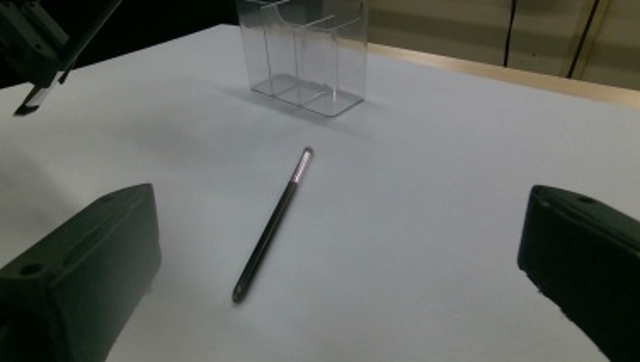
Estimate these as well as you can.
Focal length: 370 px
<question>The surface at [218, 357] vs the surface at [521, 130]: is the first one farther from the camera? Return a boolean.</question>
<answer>False</answer>
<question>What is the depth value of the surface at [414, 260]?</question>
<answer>21.8 centimeters.</answer>
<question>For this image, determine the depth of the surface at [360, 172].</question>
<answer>28.8 centimeters.</answer>
